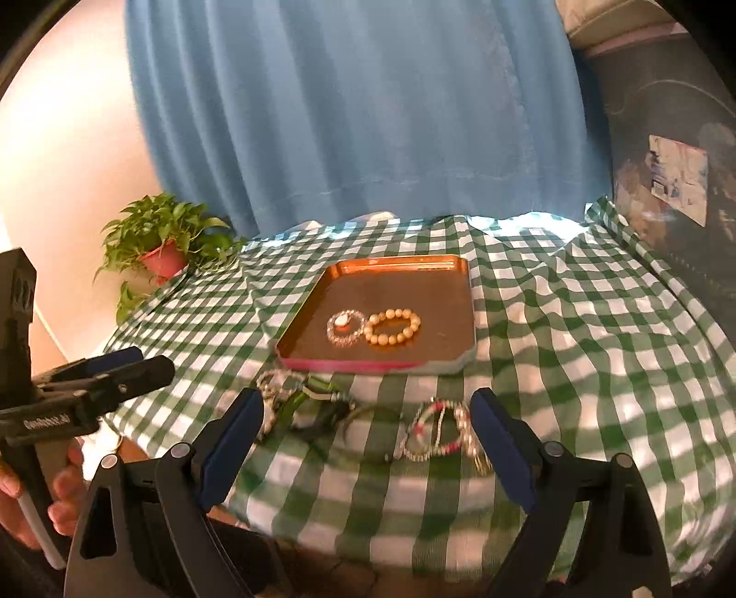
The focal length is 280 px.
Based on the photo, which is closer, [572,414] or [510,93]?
[572,414]

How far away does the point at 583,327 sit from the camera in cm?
27.5

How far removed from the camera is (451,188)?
1.776 ft

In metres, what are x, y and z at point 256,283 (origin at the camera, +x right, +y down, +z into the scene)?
(-0.233, -0.063, 0.567)

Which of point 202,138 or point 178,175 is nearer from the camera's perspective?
point 202,138

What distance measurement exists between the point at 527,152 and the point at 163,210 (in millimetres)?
881

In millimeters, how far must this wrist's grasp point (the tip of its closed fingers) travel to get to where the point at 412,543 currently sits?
137

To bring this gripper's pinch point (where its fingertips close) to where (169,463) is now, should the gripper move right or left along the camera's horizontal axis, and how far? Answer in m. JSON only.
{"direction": "left", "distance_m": 0.058}

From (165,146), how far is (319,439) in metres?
1.011

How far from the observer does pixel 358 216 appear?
70.7cm

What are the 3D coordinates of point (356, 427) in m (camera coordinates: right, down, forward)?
(-0.010, 0.111, 0.257)

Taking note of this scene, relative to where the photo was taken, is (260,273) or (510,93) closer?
(510,93)

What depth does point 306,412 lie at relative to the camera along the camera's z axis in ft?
0.922

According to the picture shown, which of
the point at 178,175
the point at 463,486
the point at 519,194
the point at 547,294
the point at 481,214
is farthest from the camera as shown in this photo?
the point at 178,175

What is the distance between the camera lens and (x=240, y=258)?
28.49 inches

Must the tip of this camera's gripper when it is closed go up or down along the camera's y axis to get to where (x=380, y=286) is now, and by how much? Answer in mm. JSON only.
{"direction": "up", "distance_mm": 79}

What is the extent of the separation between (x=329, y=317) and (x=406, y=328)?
0.121 m

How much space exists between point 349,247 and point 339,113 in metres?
0.332

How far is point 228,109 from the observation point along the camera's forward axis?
0.522m

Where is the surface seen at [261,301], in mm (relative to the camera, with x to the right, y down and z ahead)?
(-192, -19, 492)

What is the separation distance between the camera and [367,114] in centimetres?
52.2

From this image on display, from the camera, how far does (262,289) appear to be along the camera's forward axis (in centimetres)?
54.6

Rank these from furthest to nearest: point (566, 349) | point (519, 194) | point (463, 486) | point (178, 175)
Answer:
point (178, 175) > point (519, 194) > point (566, 349) > point (463, 486)

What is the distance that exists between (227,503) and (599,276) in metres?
0.586

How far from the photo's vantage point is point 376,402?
0.277 meters

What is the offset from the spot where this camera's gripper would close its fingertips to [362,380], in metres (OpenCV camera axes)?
(-0.006, 0.037, 0.174)

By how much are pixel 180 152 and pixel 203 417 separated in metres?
0.800
